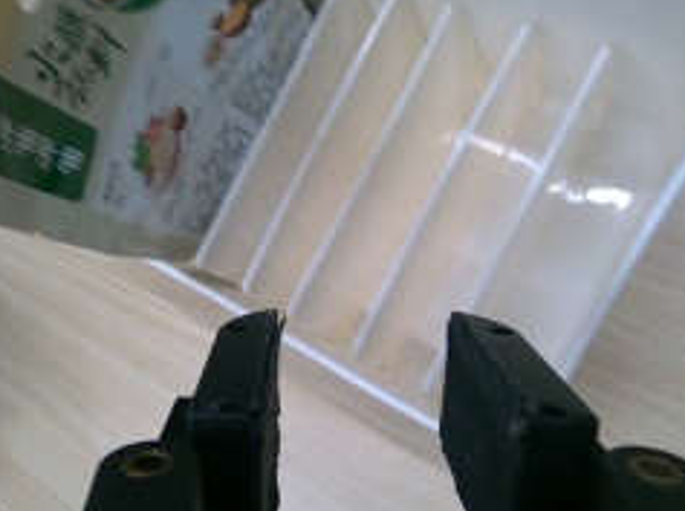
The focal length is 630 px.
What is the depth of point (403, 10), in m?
0.23
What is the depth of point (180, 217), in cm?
22.8
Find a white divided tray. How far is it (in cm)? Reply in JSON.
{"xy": [507, 96], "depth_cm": 22.6}
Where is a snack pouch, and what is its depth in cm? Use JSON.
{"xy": [128, 79], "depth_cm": 18.7}
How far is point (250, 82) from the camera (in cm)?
22.8
